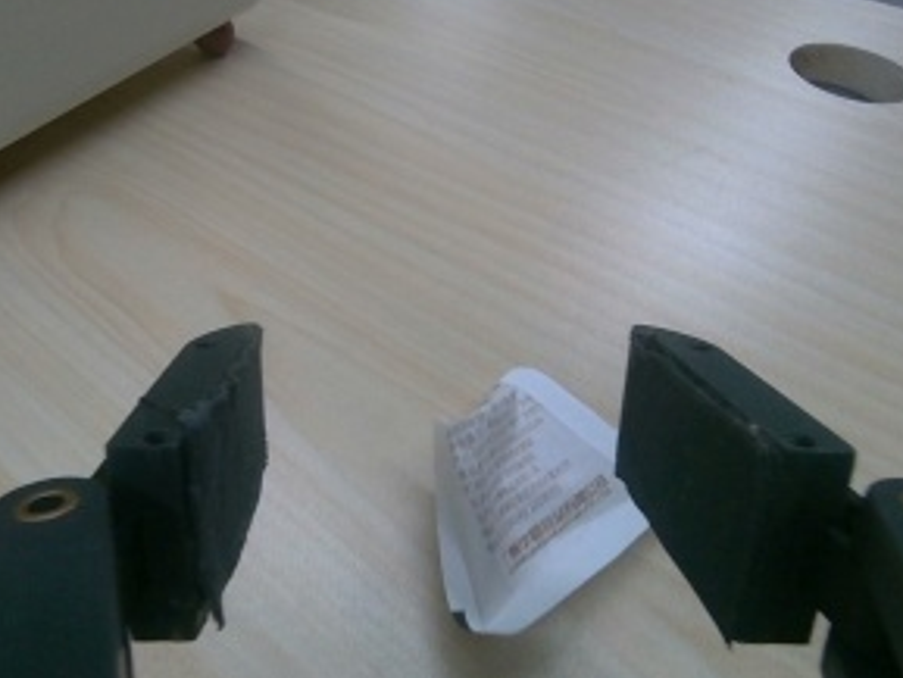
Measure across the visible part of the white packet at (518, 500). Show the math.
Real span ≈ 4.0 cm
Endpoints: (453, 420), (584, 583)
Apparent span = √((584 − 453)² + (583 − 420)²) = 209 px
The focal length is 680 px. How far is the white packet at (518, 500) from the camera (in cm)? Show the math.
Depth = focal length × real span / apparent span = 680 × 4.0 / 209 = 13.0 cm
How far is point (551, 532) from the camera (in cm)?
13.7
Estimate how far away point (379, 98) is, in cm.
25.9
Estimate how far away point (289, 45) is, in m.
0.283
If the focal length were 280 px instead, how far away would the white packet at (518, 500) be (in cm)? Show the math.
Depth = focal length × real span / apparent span = 280 × 4.0 / 209 = 5.4 cm
